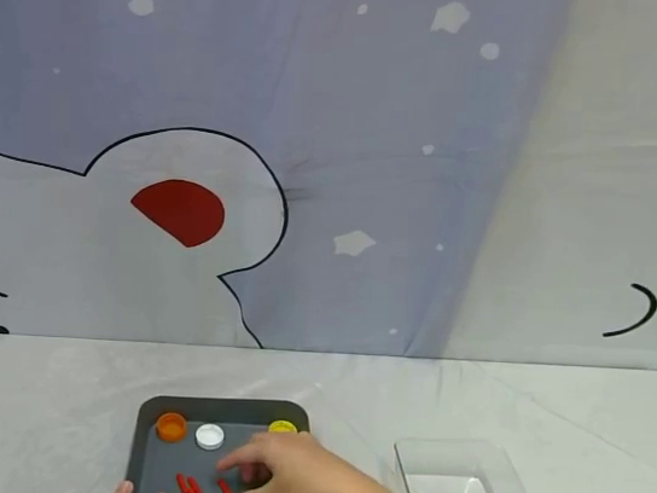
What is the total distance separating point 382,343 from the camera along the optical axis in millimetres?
810

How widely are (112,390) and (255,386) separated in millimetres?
177

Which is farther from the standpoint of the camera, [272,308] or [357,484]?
[272,308]

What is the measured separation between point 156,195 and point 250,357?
0.954ft

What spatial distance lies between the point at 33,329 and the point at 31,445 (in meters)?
0.21

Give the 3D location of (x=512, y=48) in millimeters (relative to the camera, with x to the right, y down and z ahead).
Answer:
(157, -195, 598)

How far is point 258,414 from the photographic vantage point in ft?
2.20

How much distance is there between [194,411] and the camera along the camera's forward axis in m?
0.66

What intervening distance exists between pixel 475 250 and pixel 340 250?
14.6cm

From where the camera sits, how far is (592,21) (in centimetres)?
59.6

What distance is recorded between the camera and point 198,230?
2.223ft

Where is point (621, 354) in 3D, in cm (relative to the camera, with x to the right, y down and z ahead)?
(34.5, 14.9, 84.8)

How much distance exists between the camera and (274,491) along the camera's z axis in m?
0.54

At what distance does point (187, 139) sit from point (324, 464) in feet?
1.22

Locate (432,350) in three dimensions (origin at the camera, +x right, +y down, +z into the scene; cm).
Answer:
(12.7, 15.0, 82.4)

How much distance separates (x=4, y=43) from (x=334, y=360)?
574 mm

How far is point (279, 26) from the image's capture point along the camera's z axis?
21.37 inches

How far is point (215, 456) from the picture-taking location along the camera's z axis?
0.63 metres

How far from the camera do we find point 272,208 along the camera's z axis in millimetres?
647
